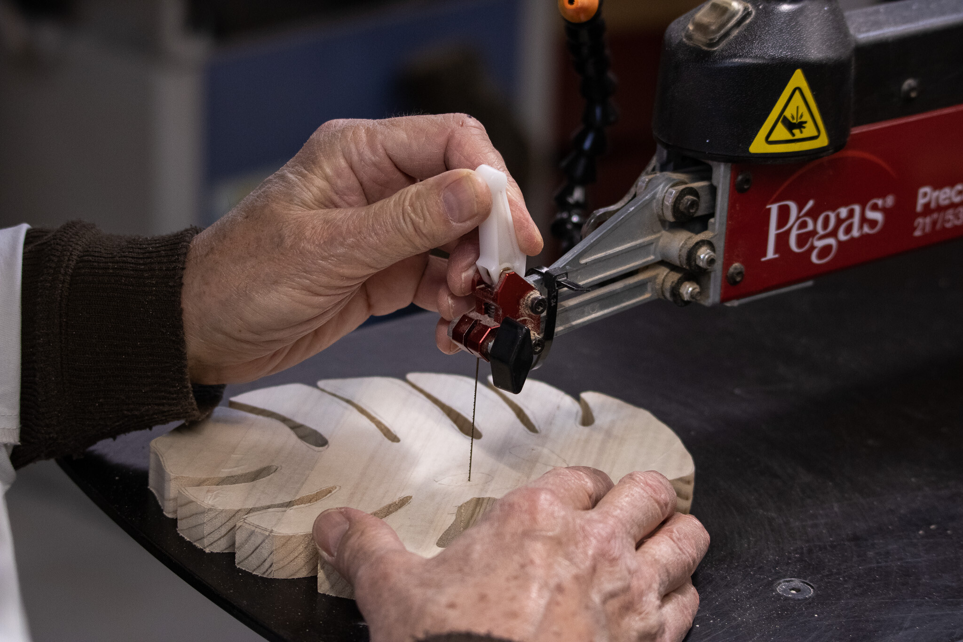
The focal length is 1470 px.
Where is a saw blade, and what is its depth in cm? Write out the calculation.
Location: (473, 418)
Edge pixels: (469, 480), (477, 357)
Size in pixels = sqrt((477 - 469)^2 + (480 - 357)^2) = 123 px
Actual size: about 5.3 cm
Depth = focal length * actual size / size in pixels = 1470 * 5.3 / 123 = 63.3 cm
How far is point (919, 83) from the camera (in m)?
0.646
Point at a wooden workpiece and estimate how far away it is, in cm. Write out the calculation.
Location: (385, 461)
Edge pixels: (150, 488), (670, 430)
Size in pixels = sqrt((670 - 150)^2 + (488 - 430)^2) = 523 px
Actual size: about 22.2 cm
Depth = focal length * actual size / size in pixels = 1470 * 22.2 / 523 = 62.4 cm
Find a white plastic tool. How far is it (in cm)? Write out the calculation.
Location: (498, 231)
Edge pixels: (494, 168), (497, 281)
Size in pixels = sqrt((497 - 494)^2 + (281 - 168)^2) = 113 px
Actual size: about 4.4 cm
Depth = focal length * actual size / size in pixels = 1470 * 4.4 / 113 = 57.2 cm
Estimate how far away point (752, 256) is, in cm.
62.1
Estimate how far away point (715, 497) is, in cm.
63.5
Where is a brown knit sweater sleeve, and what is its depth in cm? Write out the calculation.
Location: (101, 339)
Edge pixels: (84, 448), (114, 237)
Size in pixels = sqrt((114 - 84)^2 + (448 - 237)^2) = 213 px
Actual size: about 9.1 cm
Depth = focal length * actual size / size in pixels = 1470 * 9.1 / 213 = 62.8 cm
